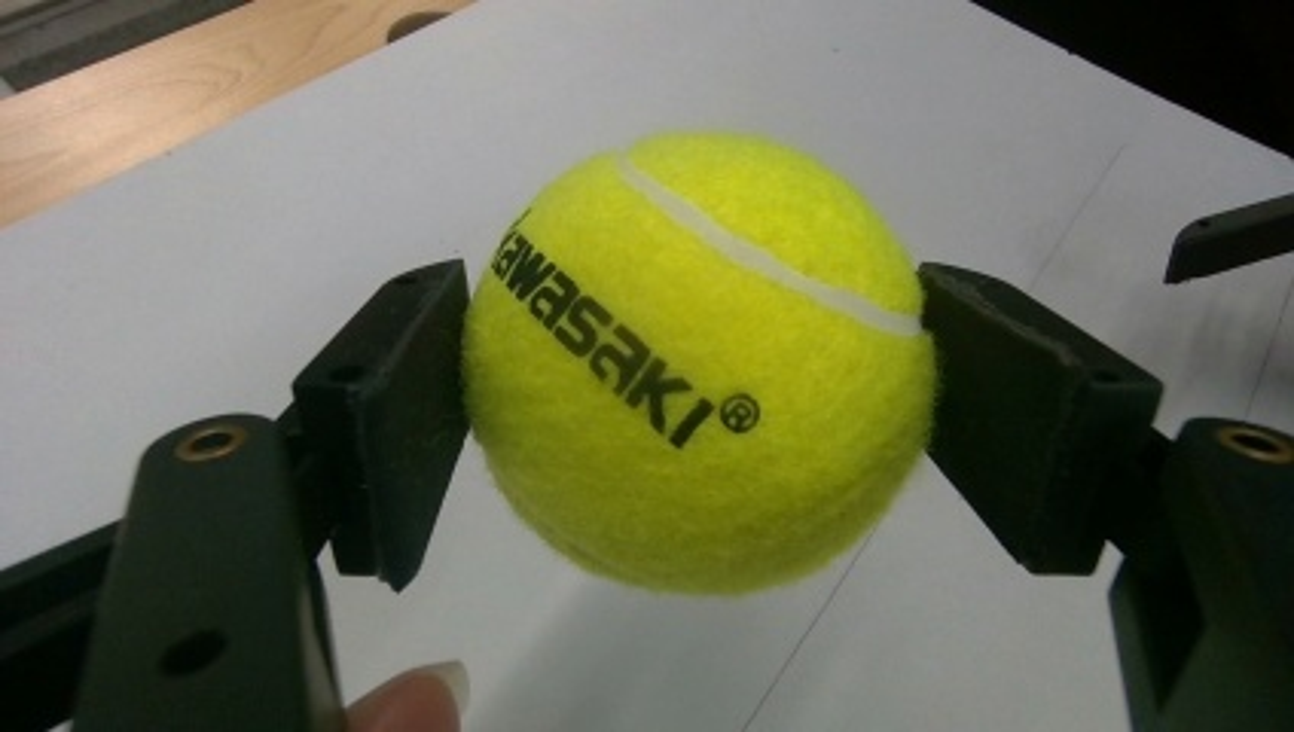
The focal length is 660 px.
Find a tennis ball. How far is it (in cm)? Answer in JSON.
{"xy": [697, 352], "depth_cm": 8.3}
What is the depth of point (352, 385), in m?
0.074
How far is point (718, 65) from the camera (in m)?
0.340
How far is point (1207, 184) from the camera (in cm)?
34.1
